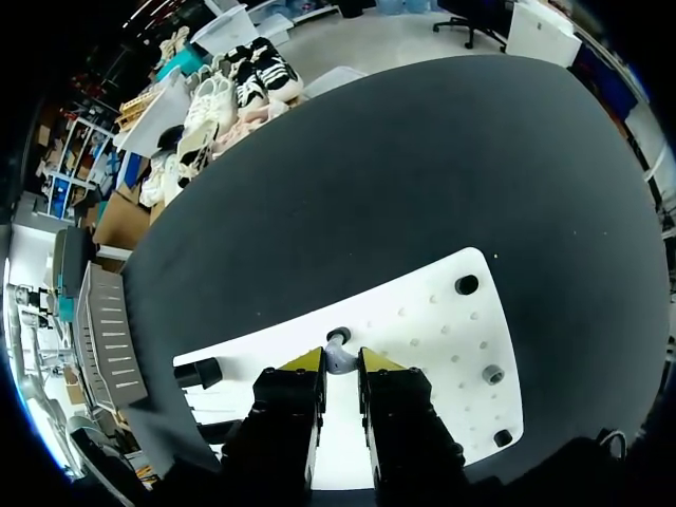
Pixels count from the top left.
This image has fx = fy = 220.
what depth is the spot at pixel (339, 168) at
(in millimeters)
156
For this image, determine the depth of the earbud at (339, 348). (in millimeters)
101
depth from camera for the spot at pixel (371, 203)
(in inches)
5.8
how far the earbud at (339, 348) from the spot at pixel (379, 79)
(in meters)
0.230
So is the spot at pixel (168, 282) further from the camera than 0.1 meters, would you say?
yes
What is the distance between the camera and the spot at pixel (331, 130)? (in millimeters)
162
